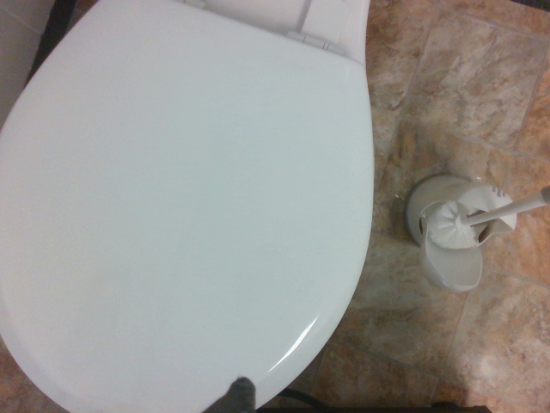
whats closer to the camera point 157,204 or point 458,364 Point 157,204
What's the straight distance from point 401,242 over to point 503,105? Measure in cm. Around 32.2 cm
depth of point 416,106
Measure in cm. Around 100.0 cm
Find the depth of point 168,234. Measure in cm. Around 47.0 cm
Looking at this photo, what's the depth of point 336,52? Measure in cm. Around 51.3 cm
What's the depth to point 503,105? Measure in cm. Around 99.8 cm
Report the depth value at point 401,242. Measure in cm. Around 100.0 cm
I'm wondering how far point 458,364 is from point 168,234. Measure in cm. Around 74.3 cm
